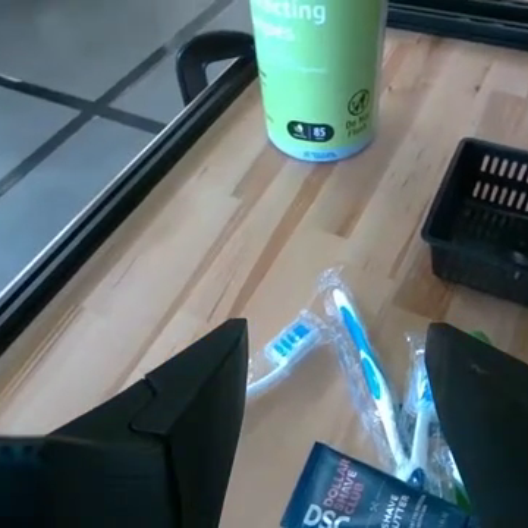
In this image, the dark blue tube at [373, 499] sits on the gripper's right.
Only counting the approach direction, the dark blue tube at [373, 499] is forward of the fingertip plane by 7.8 centimetres.
